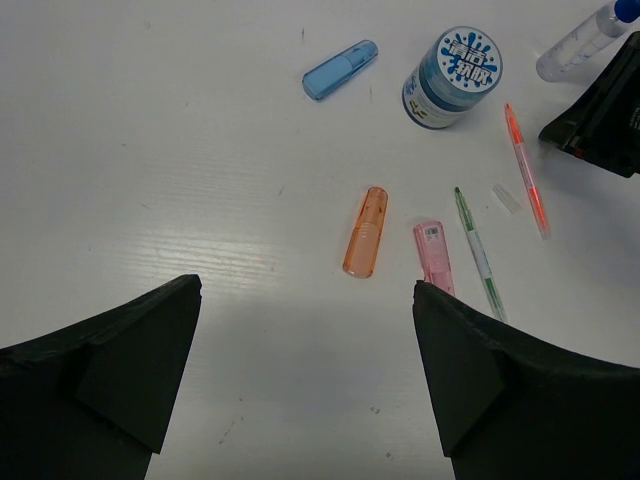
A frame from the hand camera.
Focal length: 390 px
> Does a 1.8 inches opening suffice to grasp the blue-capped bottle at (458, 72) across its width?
No
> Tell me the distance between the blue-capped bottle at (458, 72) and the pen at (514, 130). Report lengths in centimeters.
It's about 12.0 centimeters.
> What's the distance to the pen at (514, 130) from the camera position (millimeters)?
404 millimeters, roughly.
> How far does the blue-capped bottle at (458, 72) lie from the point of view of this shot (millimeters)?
Somewhere near 324 millimeters.
